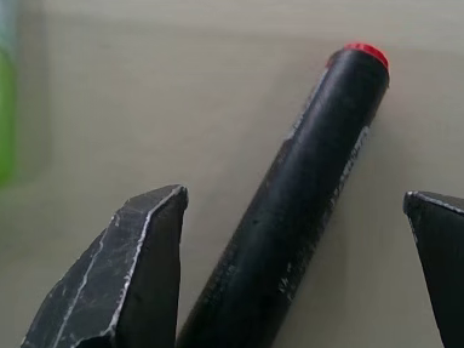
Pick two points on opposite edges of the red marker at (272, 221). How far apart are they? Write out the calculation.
Real size ≈ 1.8 cm
Endpoints: (247, 209), (317, 242)
Size in the image = √((317 - 247)² + (242 - 209)²) = 77 px
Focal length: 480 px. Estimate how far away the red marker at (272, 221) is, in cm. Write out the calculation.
Distance = focal length × real size / size in the image = 480 × 1.8 / 77 = 11.2 cm
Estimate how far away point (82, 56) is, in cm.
13.3
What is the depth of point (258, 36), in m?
0.149
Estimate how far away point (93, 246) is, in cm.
7.1
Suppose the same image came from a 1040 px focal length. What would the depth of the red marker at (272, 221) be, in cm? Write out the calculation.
Distance = focal length × real size / size in the image = 1040 × 1.8 / 77 = 24.3 cm
